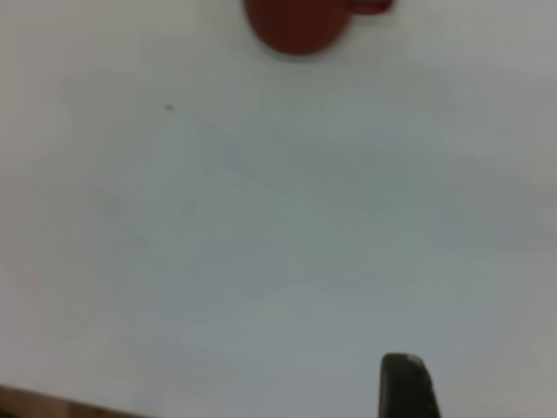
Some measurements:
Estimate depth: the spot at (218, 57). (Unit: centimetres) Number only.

51.6

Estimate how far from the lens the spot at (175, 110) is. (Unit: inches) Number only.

19.8

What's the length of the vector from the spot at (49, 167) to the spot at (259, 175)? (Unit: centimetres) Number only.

16.6

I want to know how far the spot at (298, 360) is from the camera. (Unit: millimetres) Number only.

419

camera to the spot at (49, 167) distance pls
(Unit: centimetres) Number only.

50.2

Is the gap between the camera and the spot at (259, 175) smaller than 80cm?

yes

